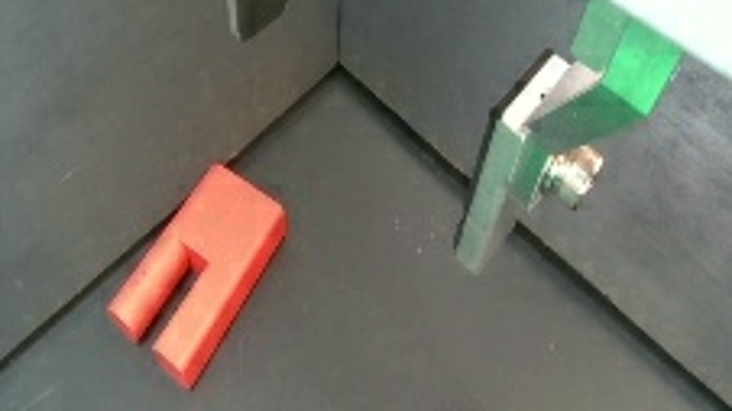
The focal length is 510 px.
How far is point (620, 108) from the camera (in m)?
0.096
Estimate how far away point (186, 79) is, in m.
0.348
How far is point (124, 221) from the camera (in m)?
0.332
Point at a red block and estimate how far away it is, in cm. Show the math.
Location: (228, 231)
Edges: (155, 241), (242, 303)
Size in the image = √((242 - 155)² + (303 - 241)²) = 107 px
True size ≈ 6.2 cm
Depth = focal length × true size / size in the image = 510 × 6.2 / 107 = 29.6 cm
